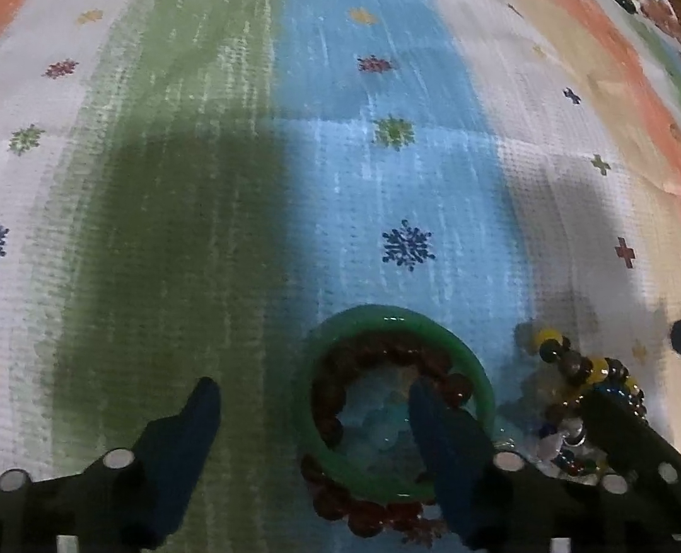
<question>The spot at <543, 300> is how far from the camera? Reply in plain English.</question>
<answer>Estimated at 16.8 cm.</answer>
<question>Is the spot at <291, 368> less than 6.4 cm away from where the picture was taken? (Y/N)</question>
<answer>N</answer>
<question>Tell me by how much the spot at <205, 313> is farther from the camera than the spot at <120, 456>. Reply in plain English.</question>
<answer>Approximately 6.8 cm.</answer>
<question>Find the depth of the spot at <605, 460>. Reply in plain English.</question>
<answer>The spot at <605, 460> sits about 14.5 cm away.</answer>
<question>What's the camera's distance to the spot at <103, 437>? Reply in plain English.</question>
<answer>It's 11.1 cm away.</answer>
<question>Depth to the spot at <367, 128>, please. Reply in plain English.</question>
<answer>Maybe 18.0 cm.</answer>
